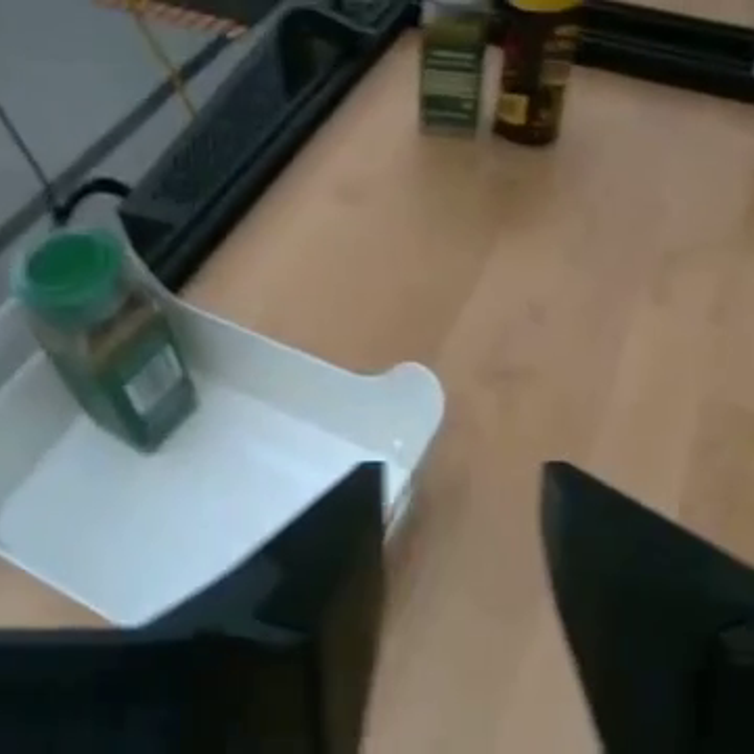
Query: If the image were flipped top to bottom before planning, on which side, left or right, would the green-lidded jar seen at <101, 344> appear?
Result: left
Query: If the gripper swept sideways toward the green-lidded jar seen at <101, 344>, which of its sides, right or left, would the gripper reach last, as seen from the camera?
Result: left
